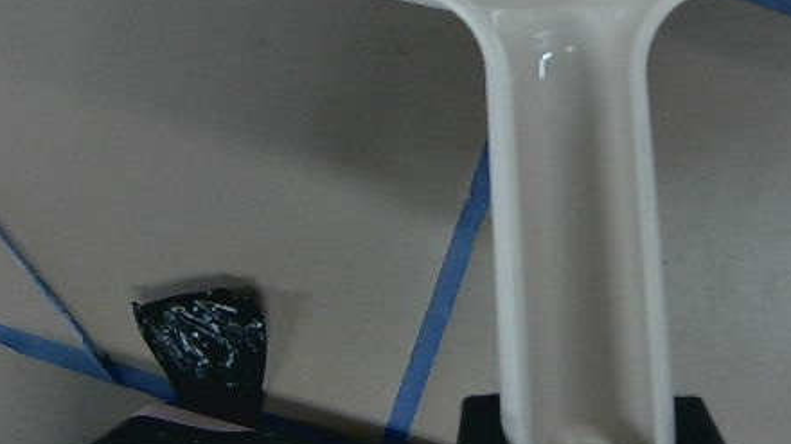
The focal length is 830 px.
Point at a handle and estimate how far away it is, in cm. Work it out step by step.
Pixel: (583, 360)
Edges: (498, 301), (661, 294)
Apparent span = √((661 − 498)² + (301 − 294)²) = 163 px
True span ≈ 2.8 cm
Depth = focal length × true span / apparent span = 830 × 2.8 / 163 = 14.3 cm
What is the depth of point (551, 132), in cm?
15.3
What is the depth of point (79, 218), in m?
0.340
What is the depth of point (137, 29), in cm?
33.3
